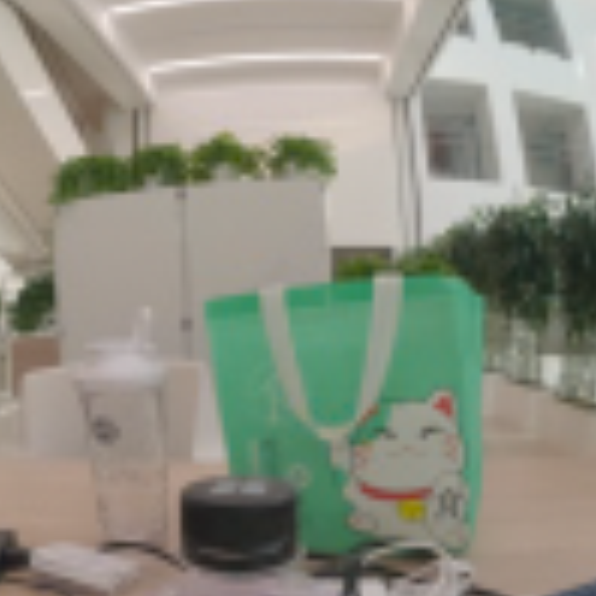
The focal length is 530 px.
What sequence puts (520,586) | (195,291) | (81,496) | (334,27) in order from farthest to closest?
(334,27)
(195,291)
(81,496)
(520,586)

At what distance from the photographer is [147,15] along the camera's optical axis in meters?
6.41

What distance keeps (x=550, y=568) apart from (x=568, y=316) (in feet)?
11.53

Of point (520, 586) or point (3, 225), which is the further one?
point (3, 225)

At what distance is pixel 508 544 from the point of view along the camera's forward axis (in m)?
0.49

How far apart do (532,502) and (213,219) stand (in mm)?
2594

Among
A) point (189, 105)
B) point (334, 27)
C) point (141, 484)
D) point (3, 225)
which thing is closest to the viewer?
point (141, 484)

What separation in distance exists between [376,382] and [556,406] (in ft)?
10.71

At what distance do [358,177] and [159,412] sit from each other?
24.934 ft

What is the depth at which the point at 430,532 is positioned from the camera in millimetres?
439

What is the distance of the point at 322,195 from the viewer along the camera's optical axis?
9.763 feet

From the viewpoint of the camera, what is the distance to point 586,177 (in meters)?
5.58

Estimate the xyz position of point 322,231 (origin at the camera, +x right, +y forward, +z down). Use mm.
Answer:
(138, 2961, -380)

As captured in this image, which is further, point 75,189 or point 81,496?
point 75,189

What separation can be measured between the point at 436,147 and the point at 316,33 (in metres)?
2.42

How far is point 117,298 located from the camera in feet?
9.71

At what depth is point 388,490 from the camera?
0.45 metres

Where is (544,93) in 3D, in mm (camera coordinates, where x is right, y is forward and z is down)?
(3197, 5915, -2896)

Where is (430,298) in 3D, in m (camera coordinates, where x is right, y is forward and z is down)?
(0.116, 0.458, -0.004)

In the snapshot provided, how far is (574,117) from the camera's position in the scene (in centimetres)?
563.5

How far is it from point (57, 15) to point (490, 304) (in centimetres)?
602.2

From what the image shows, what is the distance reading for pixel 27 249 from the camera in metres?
6.49

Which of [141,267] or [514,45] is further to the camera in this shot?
[514,45]
